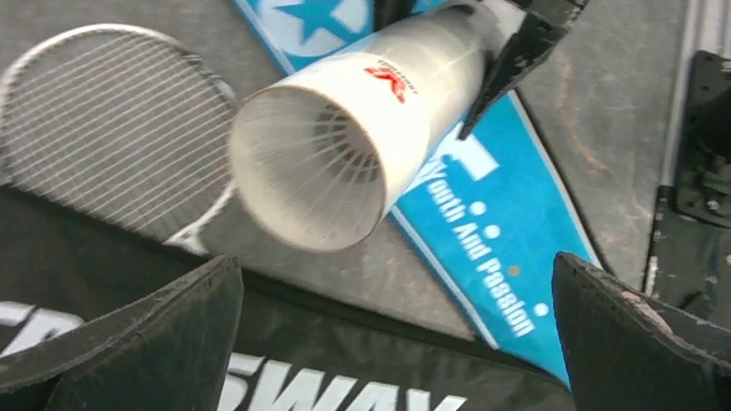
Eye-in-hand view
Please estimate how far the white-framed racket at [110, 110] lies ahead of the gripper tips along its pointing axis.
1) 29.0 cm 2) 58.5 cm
1)
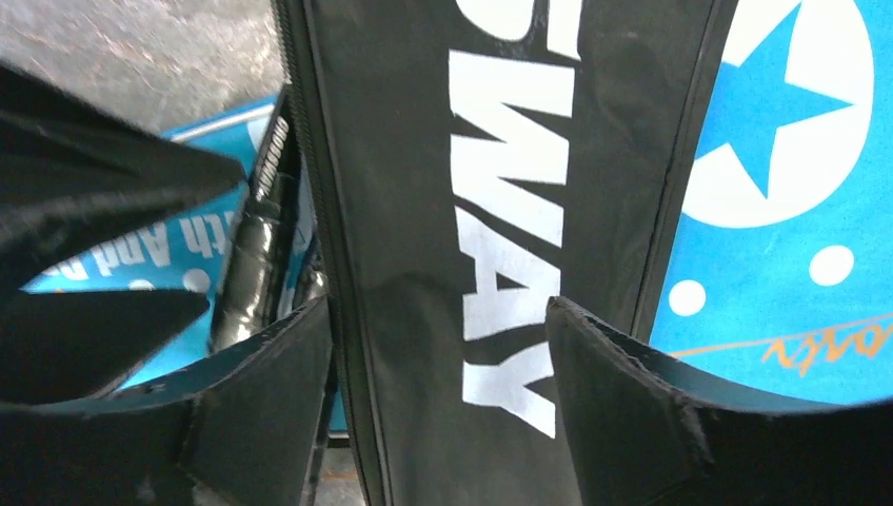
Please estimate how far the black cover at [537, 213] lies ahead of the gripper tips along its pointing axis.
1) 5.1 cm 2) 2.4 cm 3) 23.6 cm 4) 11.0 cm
1)
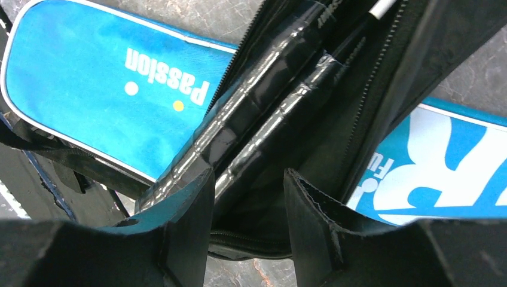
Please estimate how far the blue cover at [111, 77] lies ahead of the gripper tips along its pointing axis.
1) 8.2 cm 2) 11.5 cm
1)
